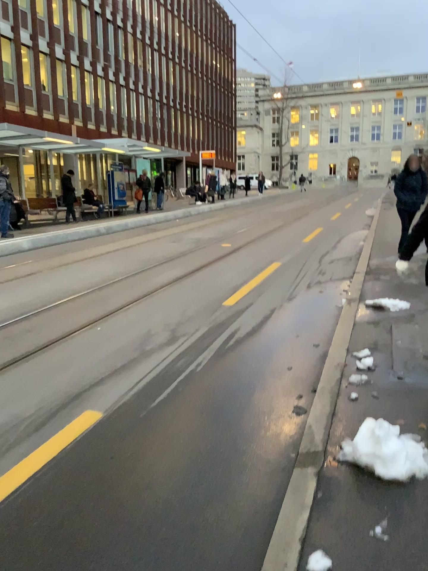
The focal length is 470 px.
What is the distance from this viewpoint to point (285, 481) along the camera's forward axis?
7.88ft

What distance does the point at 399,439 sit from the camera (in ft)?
7.87

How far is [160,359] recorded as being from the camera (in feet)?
13.9

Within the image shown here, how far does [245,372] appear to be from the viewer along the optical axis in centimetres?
383

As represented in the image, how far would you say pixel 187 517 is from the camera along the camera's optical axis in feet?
7.20

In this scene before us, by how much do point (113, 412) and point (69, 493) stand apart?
855 mm

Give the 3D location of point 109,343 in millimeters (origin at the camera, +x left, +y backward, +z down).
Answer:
(1038, -4742, 642)

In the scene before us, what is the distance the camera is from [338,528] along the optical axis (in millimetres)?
1973

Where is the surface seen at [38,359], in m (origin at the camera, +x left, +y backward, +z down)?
(1.60, -4.33, 0.73)

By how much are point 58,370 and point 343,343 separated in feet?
8.16

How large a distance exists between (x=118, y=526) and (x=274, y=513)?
0.71 meters

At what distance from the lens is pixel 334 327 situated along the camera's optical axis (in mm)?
4777

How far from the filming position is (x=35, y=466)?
262 cm

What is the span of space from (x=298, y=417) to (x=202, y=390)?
801 millimetres

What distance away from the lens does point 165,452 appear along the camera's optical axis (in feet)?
8.95

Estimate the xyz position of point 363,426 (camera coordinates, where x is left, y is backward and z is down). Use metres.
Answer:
(-0.79, -2.51, 0.78)

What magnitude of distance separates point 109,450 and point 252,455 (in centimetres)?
83
